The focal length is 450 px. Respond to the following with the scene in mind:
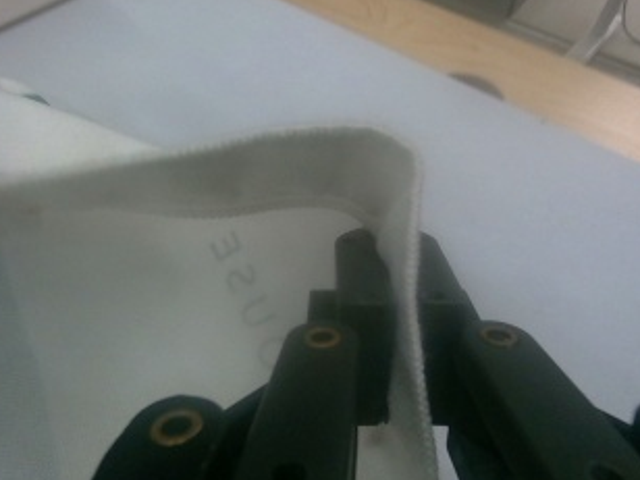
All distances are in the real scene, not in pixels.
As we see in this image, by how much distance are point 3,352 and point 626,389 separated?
230mm

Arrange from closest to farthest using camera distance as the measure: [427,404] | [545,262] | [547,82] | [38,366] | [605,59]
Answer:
[427,404] → [38,366] → [545,262] → [547,82] → [605,59]

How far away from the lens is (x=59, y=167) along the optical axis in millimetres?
180

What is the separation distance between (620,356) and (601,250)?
0.165ft

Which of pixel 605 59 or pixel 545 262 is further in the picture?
pixel 605 59

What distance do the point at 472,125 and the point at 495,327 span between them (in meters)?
0.198

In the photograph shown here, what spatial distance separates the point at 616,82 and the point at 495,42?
0.282 feet

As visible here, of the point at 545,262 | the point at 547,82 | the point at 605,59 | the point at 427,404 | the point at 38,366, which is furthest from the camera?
the point at 605,59

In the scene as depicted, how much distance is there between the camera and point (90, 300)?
176 mm

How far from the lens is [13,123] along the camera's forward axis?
18.8 centimetres

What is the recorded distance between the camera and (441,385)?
77 mm

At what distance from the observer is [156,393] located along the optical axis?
0.152 meters

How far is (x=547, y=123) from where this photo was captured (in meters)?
0.245

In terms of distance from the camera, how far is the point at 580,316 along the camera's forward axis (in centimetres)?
18.1

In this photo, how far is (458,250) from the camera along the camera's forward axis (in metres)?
0.201

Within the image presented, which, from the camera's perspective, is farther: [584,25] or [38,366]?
[584,25]

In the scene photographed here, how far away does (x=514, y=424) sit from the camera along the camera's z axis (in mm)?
53

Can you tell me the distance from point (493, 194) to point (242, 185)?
12.4cm

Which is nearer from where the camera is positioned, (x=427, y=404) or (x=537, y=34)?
(x=427, y=404)

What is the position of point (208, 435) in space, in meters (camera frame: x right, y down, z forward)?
(-0.013, 0.024, 0.055)

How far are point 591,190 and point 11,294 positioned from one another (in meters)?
0.261

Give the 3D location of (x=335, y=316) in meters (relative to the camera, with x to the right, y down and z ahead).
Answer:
(0.003, 0.014, 0.082)

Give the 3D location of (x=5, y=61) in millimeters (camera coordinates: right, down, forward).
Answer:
(-186, -106, 275)
